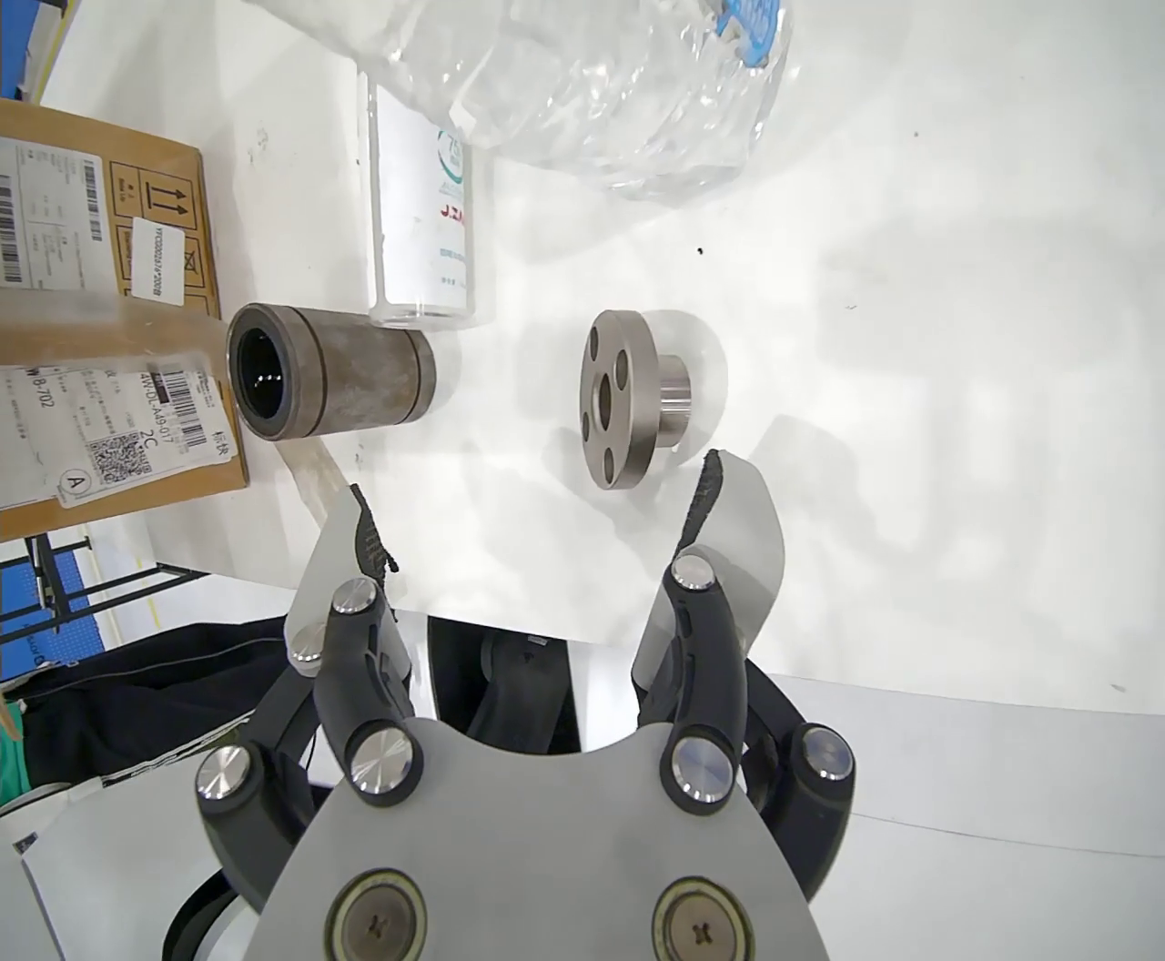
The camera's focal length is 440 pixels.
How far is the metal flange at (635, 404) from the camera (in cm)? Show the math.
Real size ~ 5.0 cm
Opposite edges: (635, 312), (635, 485)
Apparent size = 485 - 312 = 173 px
Distance from the camera = focal length * real size / apparent size = 440 * 5.0 / 173 = 12.7 cm
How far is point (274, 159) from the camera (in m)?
0.245
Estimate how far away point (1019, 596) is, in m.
0.113
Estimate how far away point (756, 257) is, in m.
0.132
